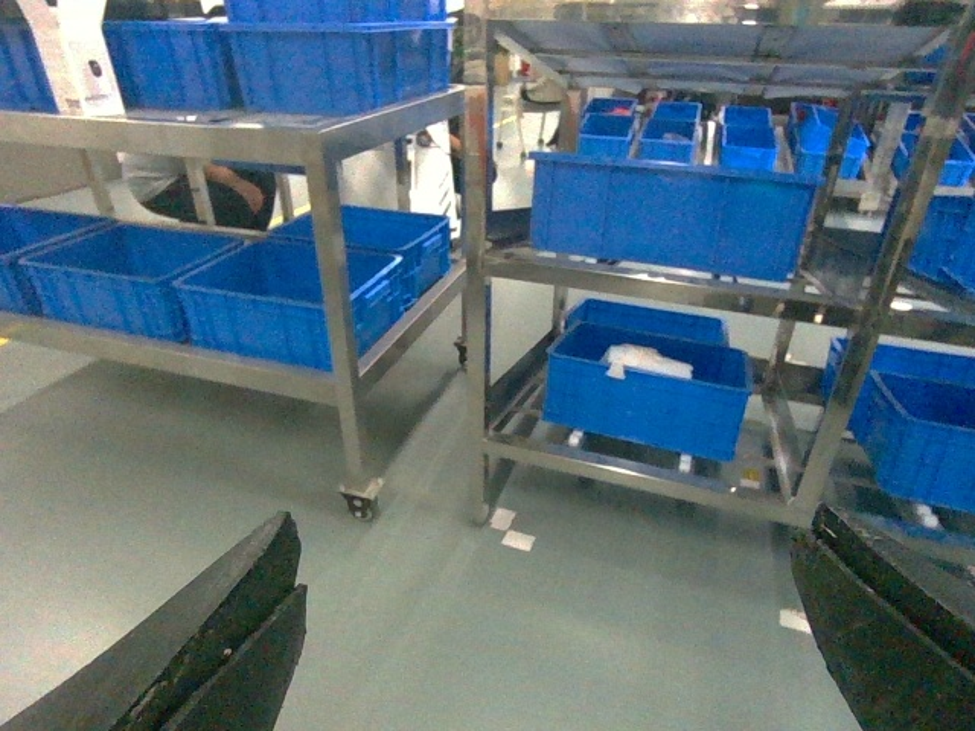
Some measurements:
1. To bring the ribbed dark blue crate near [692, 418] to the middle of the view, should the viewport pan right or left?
right
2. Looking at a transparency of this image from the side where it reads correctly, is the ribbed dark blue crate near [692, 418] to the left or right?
right
